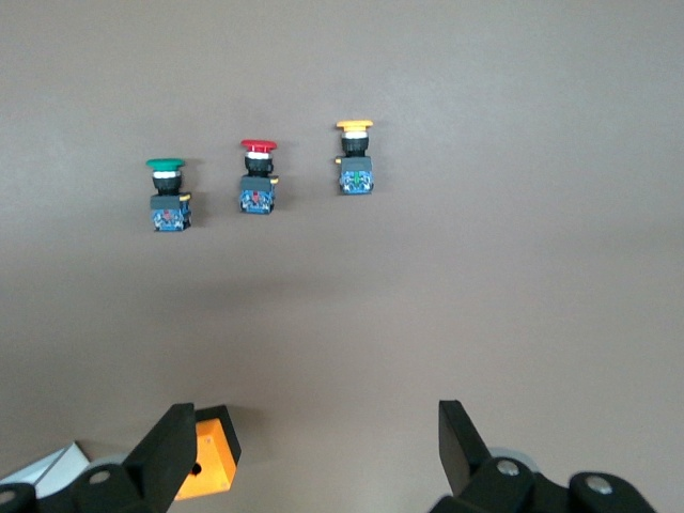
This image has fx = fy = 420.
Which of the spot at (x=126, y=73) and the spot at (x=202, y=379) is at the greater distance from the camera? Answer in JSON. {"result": "spot at (x=202, y=379)"}
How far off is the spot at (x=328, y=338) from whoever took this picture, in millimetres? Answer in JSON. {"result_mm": 519}
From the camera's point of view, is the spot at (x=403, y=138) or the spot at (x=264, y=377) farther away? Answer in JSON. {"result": "spot at (x=264, y=377)"}
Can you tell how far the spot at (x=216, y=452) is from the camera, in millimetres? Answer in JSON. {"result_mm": 484}
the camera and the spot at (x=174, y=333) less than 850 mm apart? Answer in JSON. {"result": true}
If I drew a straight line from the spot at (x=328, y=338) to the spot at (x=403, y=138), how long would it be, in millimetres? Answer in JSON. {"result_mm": 256}
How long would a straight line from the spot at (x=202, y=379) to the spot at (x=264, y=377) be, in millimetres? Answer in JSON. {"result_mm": 80}
